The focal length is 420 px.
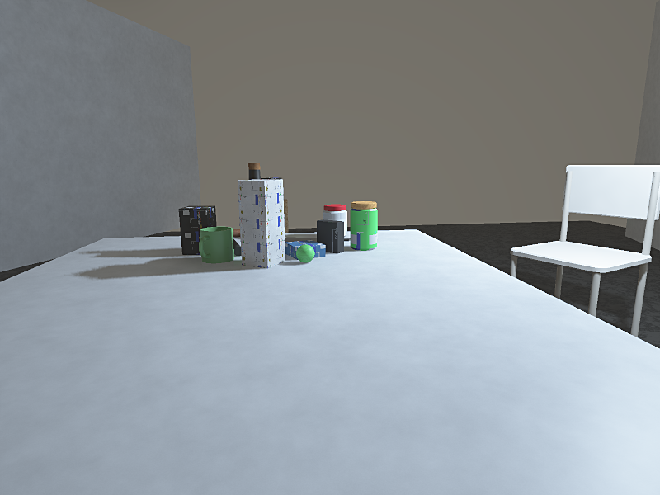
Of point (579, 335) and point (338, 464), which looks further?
point (579, 335)

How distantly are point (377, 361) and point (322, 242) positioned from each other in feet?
2.056

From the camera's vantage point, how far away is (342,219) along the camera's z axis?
50.57 inches

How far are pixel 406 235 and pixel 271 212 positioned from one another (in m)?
0.555

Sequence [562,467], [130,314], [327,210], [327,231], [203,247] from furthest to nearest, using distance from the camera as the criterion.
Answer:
[327,210], [327,231], [203,247], [130,314], [562,467]

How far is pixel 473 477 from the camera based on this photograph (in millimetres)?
309

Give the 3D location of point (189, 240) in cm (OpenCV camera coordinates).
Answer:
(-36.0, -1.8, 106.7)

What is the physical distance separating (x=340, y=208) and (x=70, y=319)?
80.5 centimetres

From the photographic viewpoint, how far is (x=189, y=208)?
1057 millimetres

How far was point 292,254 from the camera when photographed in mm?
1032

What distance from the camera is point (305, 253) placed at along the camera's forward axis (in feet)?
3.131

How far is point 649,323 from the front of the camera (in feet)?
7.435

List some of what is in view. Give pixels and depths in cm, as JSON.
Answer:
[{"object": "mug", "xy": [216, 244], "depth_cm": 97.2}, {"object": "box", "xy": [193, 224], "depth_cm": 105.8}]

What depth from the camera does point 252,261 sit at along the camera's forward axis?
3.095 feet

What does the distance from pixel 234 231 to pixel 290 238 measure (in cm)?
19.2

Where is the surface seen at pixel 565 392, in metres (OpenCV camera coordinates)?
(0.238, 0.146, 0.421)

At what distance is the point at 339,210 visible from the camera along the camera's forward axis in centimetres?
127.7

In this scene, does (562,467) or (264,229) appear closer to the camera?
(562,467)
